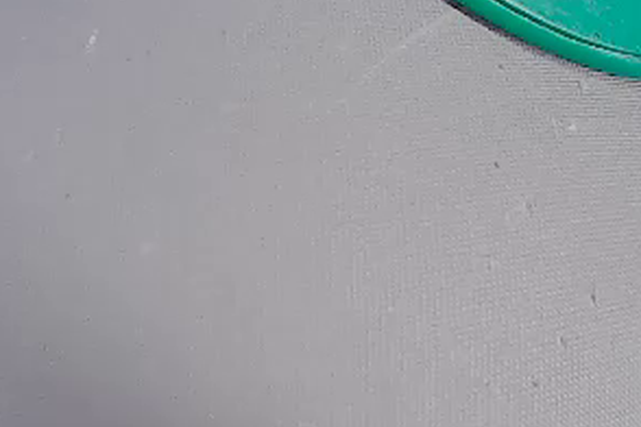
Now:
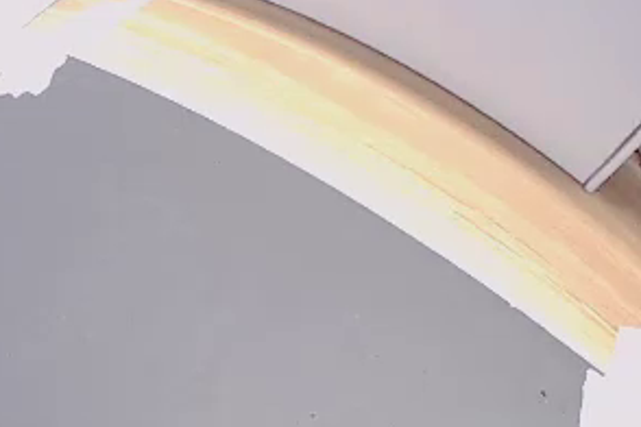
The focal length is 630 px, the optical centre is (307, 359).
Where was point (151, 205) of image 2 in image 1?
out of view
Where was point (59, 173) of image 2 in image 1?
out of view
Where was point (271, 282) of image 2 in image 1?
out of view
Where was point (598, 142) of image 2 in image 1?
out of view
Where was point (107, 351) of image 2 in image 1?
out of view
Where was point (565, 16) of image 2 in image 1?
out of view
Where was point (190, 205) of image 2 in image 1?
out of view
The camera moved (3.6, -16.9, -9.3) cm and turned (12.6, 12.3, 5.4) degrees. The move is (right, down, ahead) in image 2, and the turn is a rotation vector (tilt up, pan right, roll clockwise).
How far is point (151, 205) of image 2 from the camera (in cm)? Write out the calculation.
In image 1: out of view, so can't triangulate
Depth ≈ 25.3 cm
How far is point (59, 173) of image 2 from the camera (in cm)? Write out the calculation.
In image 1: out of view, so can't triangulate
Depth ≈ 25.3 cm
